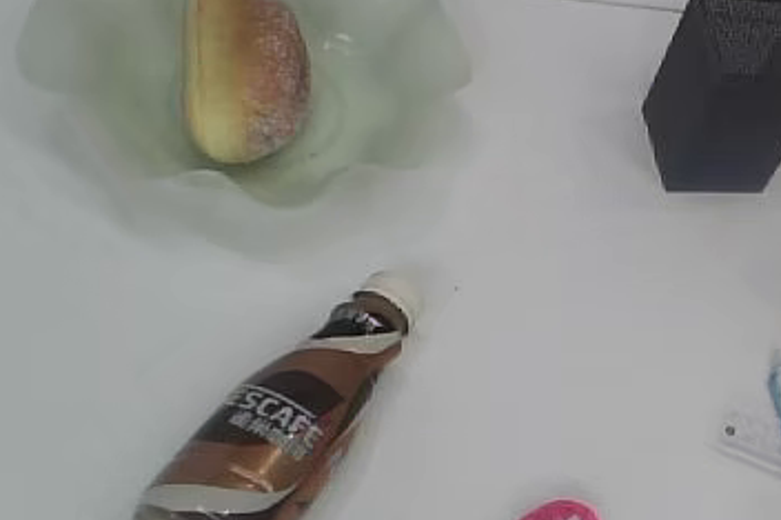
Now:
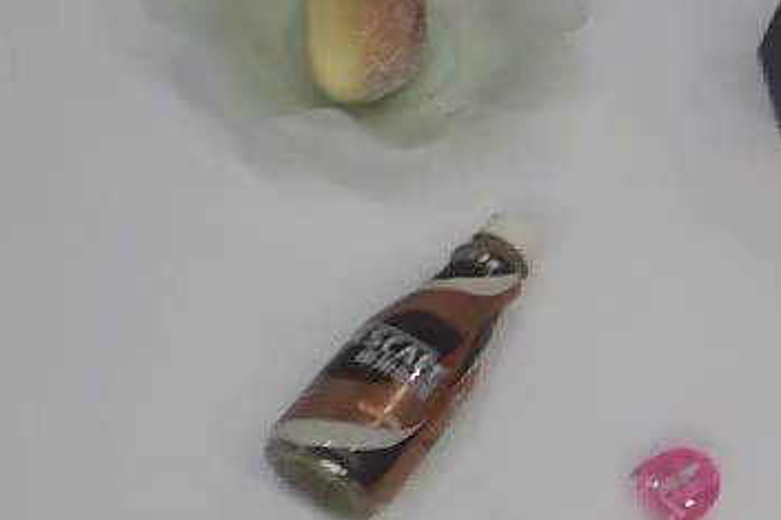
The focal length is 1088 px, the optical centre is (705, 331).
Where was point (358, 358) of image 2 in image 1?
[232, 421]
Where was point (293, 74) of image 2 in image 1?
[172, 134]
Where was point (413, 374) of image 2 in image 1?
[288, 436]
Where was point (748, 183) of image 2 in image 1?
[631, 237]
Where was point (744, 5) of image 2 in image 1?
[627, 63]
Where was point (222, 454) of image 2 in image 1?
[94, 519]
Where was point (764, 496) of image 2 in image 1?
out of view
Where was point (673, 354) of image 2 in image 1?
[556, 406]
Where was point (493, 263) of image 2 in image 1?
[373, 321]
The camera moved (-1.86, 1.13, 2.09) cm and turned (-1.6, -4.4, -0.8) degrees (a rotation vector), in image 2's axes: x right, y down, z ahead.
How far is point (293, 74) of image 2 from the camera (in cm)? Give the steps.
Same point in image 1: (172, 134)
Lens distortion: small
Corrected for the turn = (172, 134) rotated by (1.6, 4.4, 0.8) degrees = (272, 103)
Disparity in y = 103 - 74 = 29 px
Pixels from centre = 103 - 331 = -228 px
Depth = (focal length * move down - pixels from centre * move ahead) / disparity = (1088 * 1.13 - (-228) * 2.09) / 29 = (1229.44 - (-476.52)) / 29 = 1705.96 / 29 = 58.8 cm
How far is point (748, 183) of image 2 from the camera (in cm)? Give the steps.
Same point in image 1: (631, 237)
Lens distortion: small
Corrected for the turn = (631, 237) rotated by (1.6, 4.4, 0.8) degrees = (716, 206)
Disparity in x = 716 - 748 = -32 px
Pixels from centre = 716 - 705 = 11 px
Depth = (focal length * move right - pixels from centre * move ahead) / disparity = (1088 * (-1.86) - 11 * 2.09) / (-32) = (-2023.68 - 22.99) / (-32) = -2046.67 / (-32) = 64.0 cm
